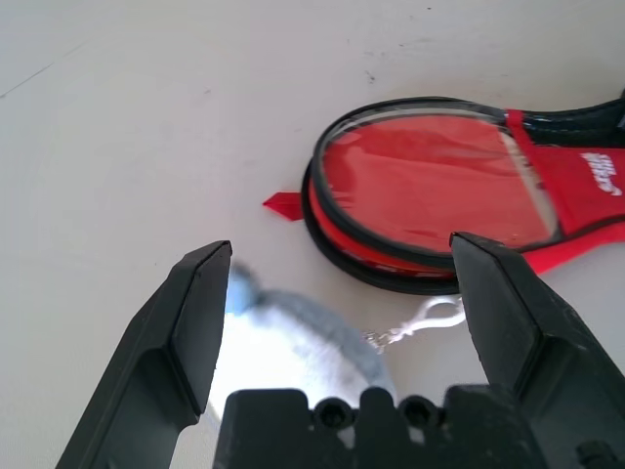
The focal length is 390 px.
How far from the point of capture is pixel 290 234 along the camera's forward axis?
294 mm

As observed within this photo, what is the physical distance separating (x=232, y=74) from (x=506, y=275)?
422 mm

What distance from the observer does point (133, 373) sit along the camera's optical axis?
71mm

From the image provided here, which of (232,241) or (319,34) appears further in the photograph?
(319,34)

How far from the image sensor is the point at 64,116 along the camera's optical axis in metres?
0.394

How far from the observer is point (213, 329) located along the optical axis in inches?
4.13

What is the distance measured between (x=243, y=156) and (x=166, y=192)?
75 mm

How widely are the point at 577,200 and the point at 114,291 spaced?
0.322 metres

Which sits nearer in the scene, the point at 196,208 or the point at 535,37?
the point at 196,208

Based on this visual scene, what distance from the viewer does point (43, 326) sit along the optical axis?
0.820ft

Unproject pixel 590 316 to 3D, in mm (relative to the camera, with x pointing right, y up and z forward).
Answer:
(169, -49, 234)

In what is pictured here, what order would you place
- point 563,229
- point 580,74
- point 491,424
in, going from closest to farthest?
point 491,424 < point 563,229 < point 580,74

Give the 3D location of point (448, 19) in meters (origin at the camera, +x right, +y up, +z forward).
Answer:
(0.182, 0.291, 0.515)

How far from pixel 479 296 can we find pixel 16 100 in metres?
0.506

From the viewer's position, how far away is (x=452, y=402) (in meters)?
0.063

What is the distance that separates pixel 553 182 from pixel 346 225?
0.153 meters

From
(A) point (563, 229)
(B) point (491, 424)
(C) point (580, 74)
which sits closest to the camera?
(B) point (491, 424)

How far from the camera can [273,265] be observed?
277 millimetres

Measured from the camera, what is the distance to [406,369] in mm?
225

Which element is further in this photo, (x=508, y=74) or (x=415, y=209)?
(x=508, y=74)

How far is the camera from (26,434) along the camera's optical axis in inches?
8.29

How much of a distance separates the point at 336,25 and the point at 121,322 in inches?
17.77

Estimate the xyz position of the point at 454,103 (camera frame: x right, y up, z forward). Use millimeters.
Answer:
(124, 117, 338)
